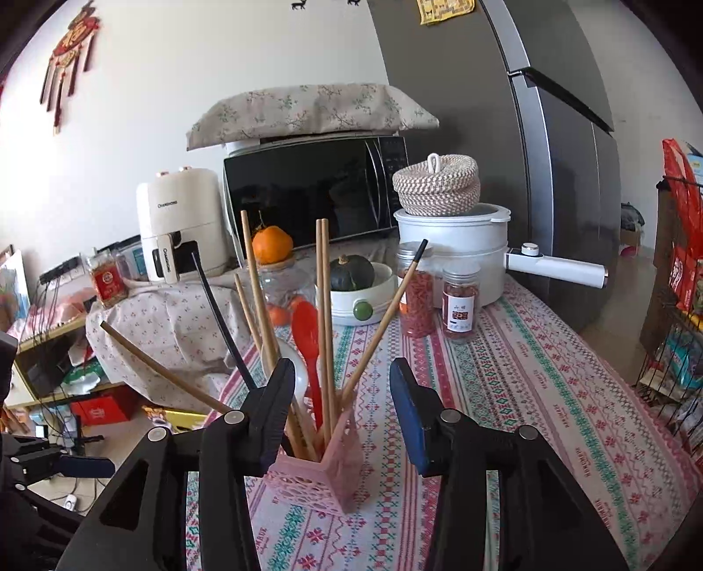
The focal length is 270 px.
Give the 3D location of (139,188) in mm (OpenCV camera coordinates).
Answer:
(-509, -272, 490)

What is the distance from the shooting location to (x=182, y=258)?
0.564 m

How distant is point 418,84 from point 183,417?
3.954 ft

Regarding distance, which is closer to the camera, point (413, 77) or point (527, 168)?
point (527, 168)

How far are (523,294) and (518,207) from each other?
0.712 ft

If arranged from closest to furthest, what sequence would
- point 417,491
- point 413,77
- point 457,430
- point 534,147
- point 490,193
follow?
point 457,430 → point 417,491 → point 534,147 → point 490,193 → point 413,77

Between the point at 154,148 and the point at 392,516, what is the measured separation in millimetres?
1091

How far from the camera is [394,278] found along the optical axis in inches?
19.25

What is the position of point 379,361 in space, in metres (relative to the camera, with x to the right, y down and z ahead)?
(0.054, 0.096, 0.390)

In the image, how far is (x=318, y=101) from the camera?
485 millimetres

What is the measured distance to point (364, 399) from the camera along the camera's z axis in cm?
32.2

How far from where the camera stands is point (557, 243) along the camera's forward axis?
46.4 cm

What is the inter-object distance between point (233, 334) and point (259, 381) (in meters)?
0.268

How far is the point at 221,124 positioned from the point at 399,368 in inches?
22.17

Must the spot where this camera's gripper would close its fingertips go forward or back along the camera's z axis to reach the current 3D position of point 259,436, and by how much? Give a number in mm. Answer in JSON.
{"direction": "back", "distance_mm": 58}

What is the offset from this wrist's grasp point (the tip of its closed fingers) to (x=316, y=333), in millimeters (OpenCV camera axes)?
(-23, -7, 83)

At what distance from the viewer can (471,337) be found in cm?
39.8

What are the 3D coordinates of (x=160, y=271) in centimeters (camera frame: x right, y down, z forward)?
(-46.2, -6.4, 56.4)

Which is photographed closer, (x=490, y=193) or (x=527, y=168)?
(x=527, y=168)

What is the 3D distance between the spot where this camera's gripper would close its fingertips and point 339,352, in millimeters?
299

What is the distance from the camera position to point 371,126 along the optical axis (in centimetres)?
54.0

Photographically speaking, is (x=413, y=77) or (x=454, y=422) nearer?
(x=454, y=422)

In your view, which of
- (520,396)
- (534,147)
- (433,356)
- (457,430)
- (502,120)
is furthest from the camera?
(502,120)

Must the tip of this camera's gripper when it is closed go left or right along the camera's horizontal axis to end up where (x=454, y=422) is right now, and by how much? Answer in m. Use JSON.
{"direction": "right", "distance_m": 0.034}

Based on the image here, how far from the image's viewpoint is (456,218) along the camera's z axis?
15.25 inches

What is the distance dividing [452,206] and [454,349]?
0.754 ft

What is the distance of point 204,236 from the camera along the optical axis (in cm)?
59.2
